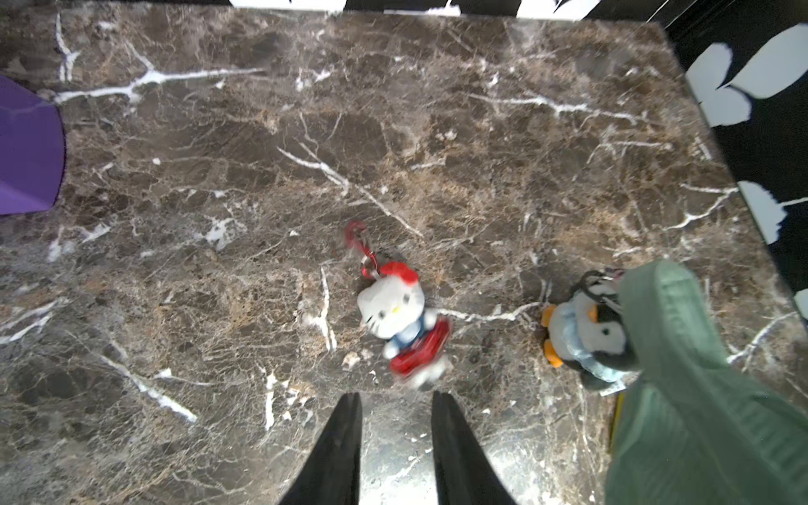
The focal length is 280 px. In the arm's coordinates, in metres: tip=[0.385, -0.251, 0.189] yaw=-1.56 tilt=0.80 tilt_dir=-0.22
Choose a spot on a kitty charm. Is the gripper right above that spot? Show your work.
Kitty charm: at (399, 322)
Spot straight below the gripper: (353, 364)
Gap right in the image ≈ 0.034 m
Gap up in the image ≈ 0.034 m
Image right, in the arm's axes = (cos(yaw), sin(yaw)) = (cos(-1.56), sin(-1.56)) = (0.011, -1.000)
Image up, in the arm's axes = (-sin(yaw), cos(yaw)) = (1.000, 0.011)
Move = gap right × image right + gap up × image up = 0.034 × (0.011, -1.000) + 0.034 × (1.000, 0.011) = (0.034, -0.034) m
New position = tip + move = (0.385, -0.251) + (0.034, -0.034) = (0.419, -0.285) m
Length of the move = √(0.034² + (-0.034)²) = 0.048 m
Lined up (within 0.02 m)? 0.048 ≥ 0.02, so no
